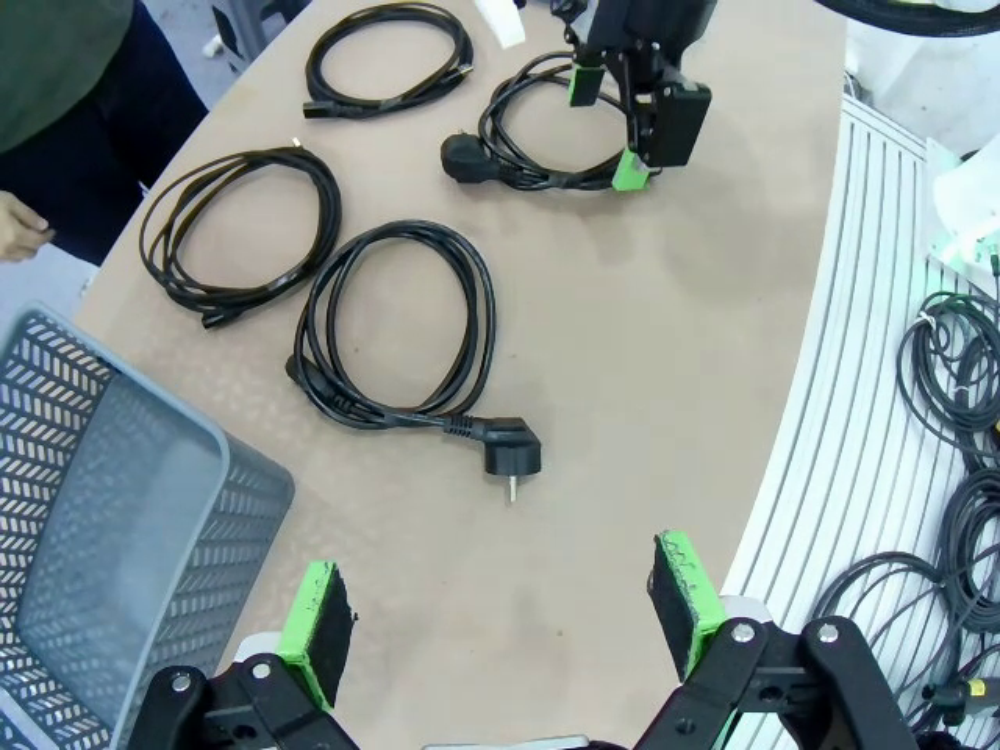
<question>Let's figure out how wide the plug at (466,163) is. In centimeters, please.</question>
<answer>approx. 3.5cm</answer>
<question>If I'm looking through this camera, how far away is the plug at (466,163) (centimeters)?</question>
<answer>approx. 41.7cm</answer>
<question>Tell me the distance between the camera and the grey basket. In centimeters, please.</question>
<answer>approx. 37.3cm</answer>
